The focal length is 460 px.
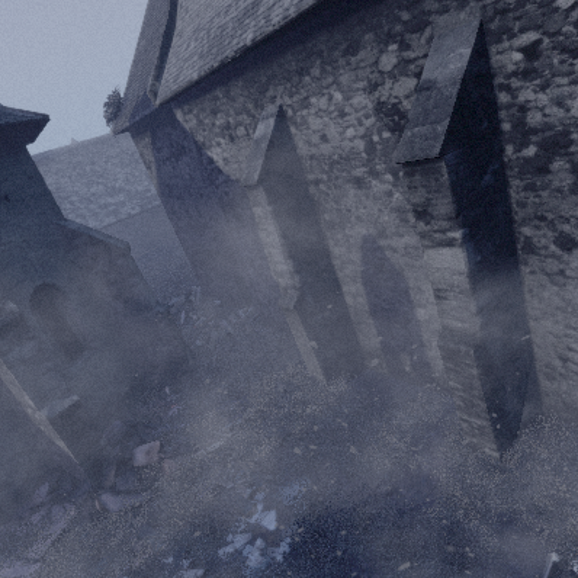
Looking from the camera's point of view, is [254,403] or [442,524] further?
[254,403]

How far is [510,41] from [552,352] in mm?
4042

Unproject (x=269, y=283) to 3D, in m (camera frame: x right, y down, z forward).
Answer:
(-0.46, -0.12, 12.71)

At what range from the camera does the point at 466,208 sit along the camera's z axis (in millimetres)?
5289

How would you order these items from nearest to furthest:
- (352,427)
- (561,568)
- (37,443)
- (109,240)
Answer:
(561,568) < (352,427) < (37,443) < (109,240)

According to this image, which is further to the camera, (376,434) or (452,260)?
(376,434)

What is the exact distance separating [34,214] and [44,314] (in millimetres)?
2228

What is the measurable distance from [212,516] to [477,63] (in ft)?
24.7

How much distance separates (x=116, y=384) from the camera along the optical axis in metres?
12.0

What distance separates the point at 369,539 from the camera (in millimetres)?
5840

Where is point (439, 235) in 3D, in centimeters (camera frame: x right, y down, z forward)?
(185, -64, 552)

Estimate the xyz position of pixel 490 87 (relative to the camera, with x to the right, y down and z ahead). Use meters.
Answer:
(2.35, -2.33, 5.22)

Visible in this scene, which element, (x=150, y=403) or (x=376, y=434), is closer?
(x=376, y=434)

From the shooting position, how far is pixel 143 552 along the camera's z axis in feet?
25.3

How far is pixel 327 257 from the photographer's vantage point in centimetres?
967

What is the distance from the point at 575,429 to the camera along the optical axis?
635 cm

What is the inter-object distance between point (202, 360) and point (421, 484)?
7.86 m

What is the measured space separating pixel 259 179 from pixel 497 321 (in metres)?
4.88

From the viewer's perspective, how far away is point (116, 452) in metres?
9.73

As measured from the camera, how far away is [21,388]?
8.80 m

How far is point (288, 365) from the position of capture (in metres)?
12.1

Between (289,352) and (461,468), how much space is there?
6.68m

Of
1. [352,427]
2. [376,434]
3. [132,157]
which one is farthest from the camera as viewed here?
[132,157]
